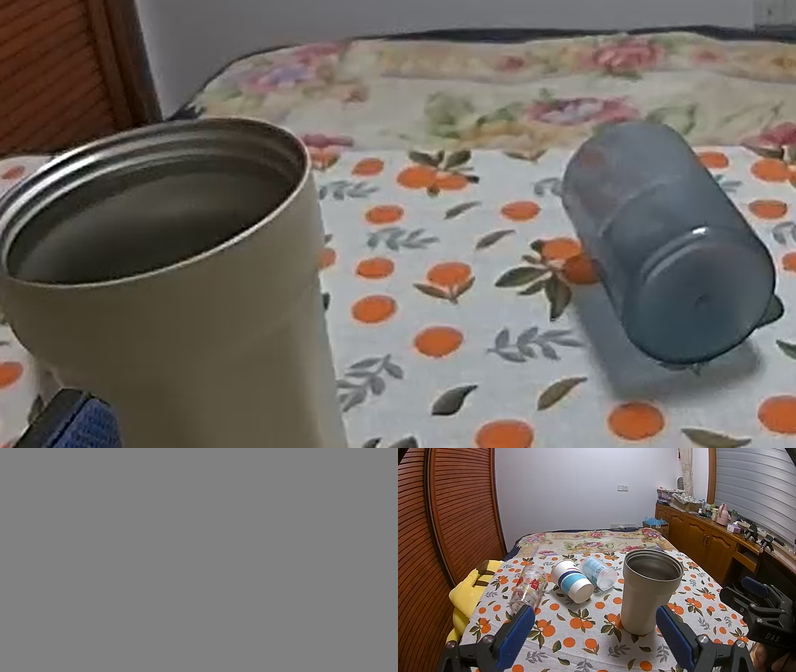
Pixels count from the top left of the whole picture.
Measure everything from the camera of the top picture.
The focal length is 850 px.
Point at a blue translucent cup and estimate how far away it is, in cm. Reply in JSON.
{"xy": [675, 255], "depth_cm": 30.1}
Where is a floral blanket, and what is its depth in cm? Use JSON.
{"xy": [632, 83], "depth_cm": 132.8}
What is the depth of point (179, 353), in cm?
17.9
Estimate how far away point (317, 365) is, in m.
0.218
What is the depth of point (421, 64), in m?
1.474
